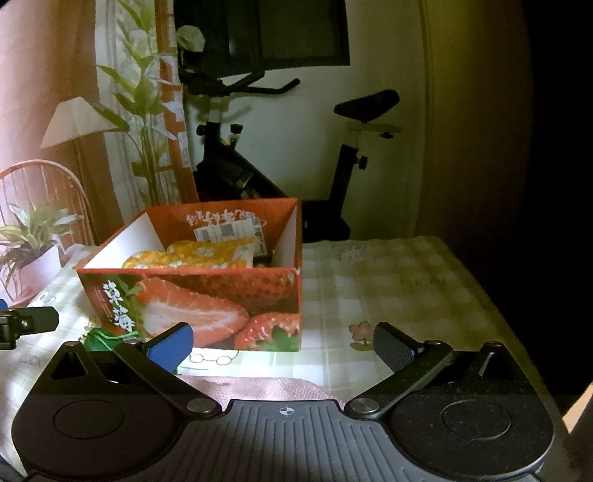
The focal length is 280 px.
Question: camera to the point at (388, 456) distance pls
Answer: 40 mm

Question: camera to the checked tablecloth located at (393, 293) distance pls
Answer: 429 mm

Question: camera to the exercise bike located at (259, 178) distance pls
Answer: 1128 mm

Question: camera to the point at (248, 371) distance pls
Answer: 322 mm

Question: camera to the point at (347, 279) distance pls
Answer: 473 mm

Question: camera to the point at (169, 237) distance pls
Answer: 519 mm

